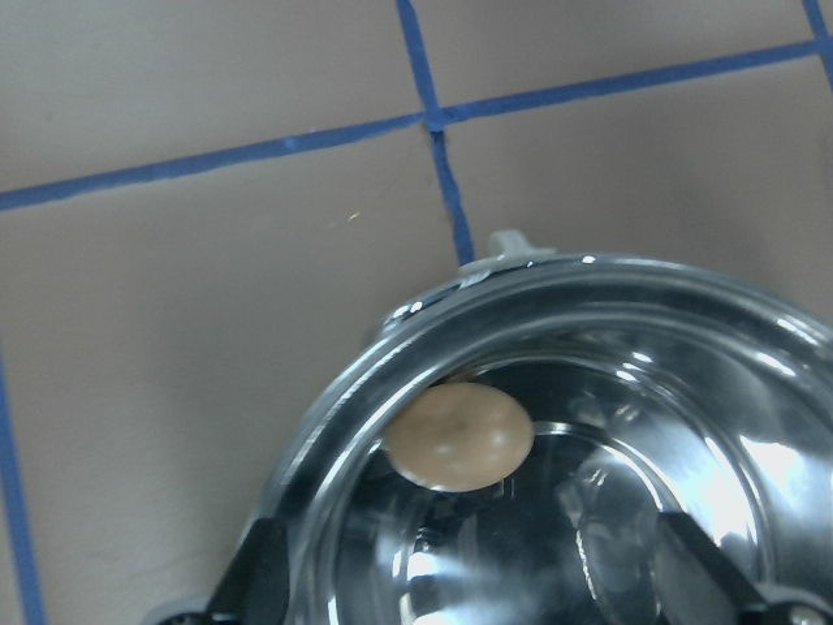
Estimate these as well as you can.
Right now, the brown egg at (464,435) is 9.5cm from the gripper tips.
